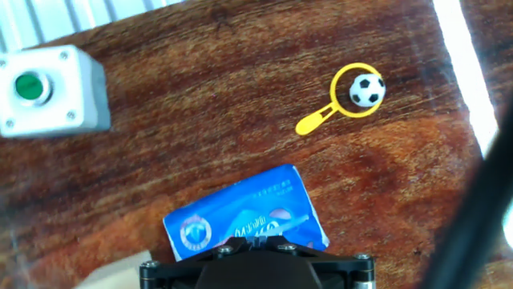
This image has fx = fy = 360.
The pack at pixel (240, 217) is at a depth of 35.3 cm.
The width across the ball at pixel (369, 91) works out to 3.5 cm.
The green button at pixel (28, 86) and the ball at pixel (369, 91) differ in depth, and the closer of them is the green button.
